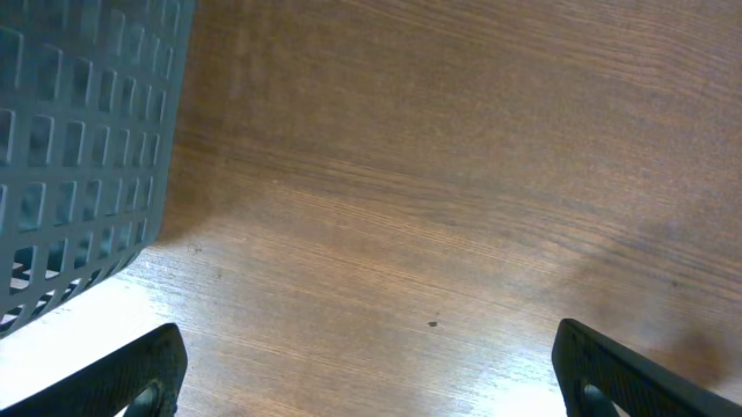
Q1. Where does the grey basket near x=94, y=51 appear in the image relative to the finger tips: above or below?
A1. above

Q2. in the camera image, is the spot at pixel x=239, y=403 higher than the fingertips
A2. no

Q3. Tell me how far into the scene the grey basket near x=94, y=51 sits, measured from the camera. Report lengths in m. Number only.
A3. 0.225

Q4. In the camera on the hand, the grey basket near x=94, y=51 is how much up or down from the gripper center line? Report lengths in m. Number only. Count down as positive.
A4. -0.059

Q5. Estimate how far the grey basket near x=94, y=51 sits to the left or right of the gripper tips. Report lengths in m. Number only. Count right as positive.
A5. -0.167

